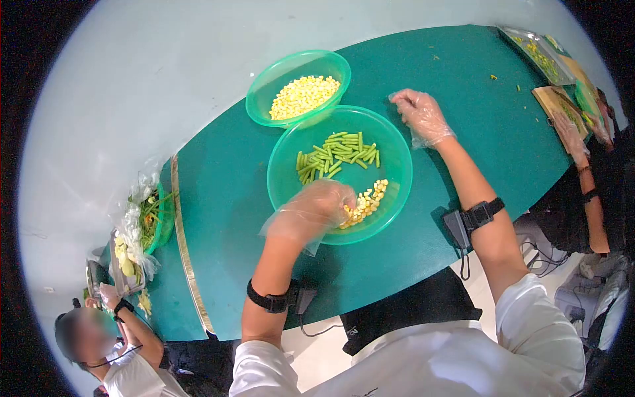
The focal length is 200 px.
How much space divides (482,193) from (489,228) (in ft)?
0.187

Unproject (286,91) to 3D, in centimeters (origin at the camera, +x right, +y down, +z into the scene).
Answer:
(-10.5, -29.8, 44.3)

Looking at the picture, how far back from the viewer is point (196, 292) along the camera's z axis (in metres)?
0.429

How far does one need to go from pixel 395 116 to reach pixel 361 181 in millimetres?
173

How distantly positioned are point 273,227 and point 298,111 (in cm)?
29.6

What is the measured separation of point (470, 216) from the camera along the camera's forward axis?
0.914ft

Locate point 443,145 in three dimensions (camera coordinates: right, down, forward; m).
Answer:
(0.201, -0.113, 0.302)

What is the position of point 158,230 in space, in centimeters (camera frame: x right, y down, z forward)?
(-45.0, 5.3, 39.6)

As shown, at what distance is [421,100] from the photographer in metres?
0.301

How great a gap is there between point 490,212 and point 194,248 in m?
0.658

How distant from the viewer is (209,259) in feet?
1.417

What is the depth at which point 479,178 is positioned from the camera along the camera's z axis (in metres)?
0.270

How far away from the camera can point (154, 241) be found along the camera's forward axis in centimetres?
39.4

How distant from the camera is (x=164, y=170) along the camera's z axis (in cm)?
52.5

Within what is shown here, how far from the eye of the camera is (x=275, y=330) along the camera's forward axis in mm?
285

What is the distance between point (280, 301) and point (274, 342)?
96 mm

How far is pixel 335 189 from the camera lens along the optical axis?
11.44 inches

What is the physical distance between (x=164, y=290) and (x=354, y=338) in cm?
59.2
